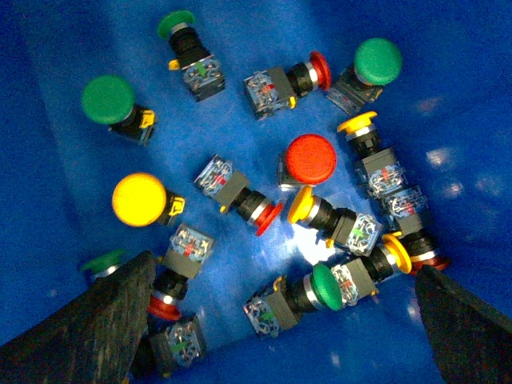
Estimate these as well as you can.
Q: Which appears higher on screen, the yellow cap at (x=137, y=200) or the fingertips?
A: the yellow cap at (x=137, y=200)
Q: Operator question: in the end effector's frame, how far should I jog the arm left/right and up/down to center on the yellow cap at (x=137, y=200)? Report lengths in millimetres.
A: left: 94, down: 48
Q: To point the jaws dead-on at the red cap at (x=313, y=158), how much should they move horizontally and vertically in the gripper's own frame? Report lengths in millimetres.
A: right: 34, down: 25
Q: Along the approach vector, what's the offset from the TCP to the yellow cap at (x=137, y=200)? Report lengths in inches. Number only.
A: 4.7
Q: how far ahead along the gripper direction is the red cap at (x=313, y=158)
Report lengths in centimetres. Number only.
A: 14.2
